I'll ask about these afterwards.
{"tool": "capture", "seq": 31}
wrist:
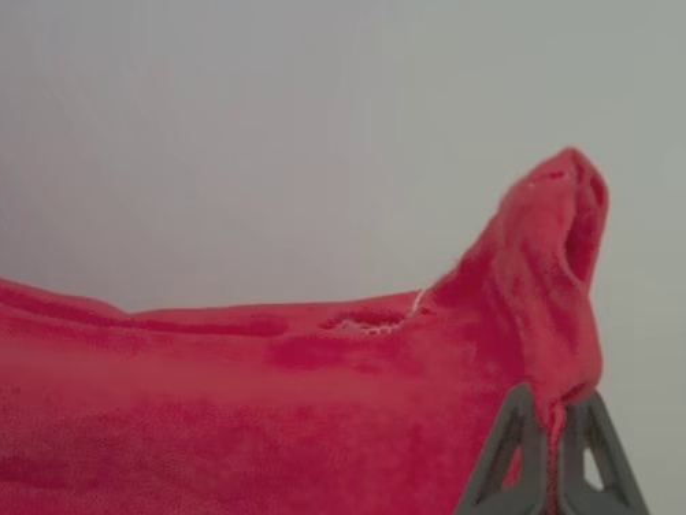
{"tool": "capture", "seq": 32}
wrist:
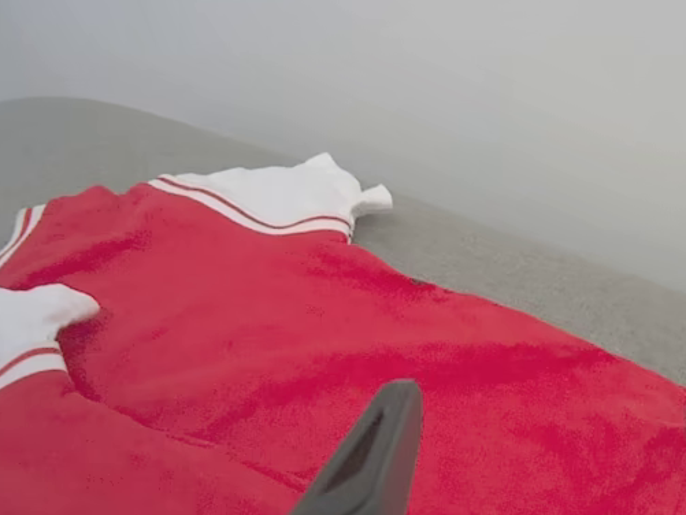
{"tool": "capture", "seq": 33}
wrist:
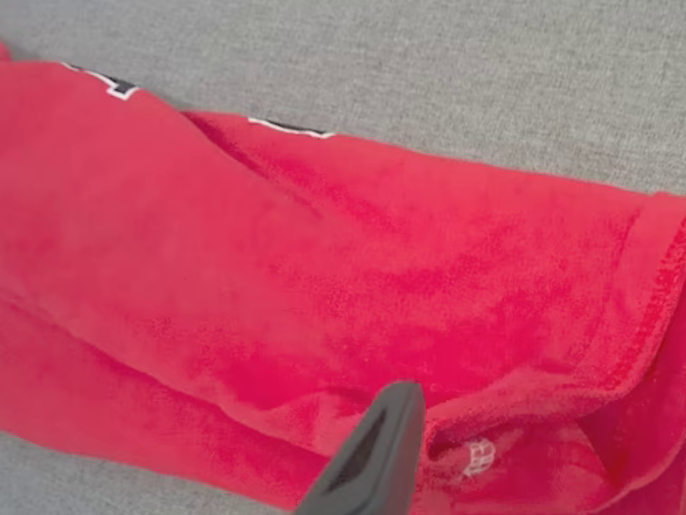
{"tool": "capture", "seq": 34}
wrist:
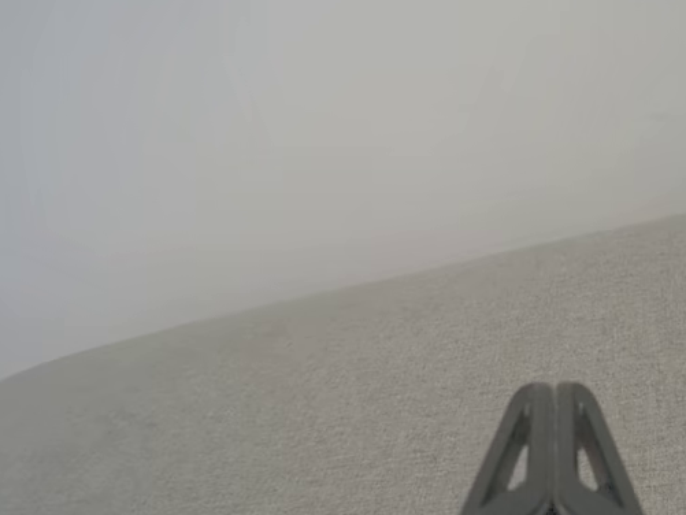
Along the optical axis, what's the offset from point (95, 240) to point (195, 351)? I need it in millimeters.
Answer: -338 millimeters.
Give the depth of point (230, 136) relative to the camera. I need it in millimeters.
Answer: 756 millimeters.
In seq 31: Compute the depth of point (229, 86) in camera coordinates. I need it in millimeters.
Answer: 237 millimeters.
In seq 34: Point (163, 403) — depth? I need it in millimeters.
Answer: 480 millimeters.
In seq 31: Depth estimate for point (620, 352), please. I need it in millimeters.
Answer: 197 millimeters.
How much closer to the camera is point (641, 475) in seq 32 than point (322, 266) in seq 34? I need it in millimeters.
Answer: 523 millimeters.
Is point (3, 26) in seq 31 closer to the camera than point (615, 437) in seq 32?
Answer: Yes.
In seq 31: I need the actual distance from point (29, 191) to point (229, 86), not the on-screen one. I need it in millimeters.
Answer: 79 millimeters.
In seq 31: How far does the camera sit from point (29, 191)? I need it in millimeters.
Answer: 265 millimeters.
